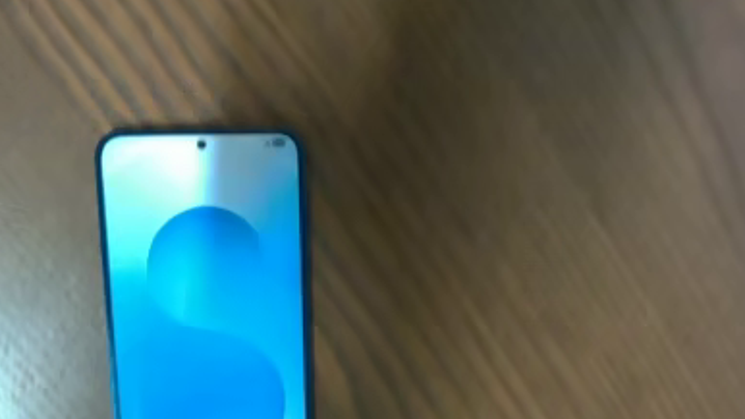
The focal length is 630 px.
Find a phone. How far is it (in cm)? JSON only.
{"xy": [201, 190], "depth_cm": 23.1}
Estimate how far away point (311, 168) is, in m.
0.25
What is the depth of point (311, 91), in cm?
24.1
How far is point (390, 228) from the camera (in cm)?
25.7
